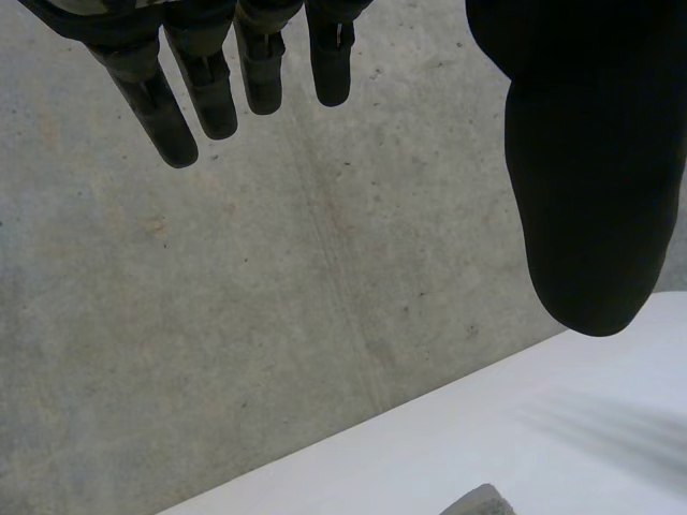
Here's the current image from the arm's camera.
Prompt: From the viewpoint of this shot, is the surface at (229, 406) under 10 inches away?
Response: no

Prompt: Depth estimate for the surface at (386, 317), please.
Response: 28.8 inches

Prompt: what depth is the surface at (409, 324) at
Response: 29.2 inches

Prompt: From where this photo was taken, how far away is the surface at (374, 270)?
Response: 28.8 inches

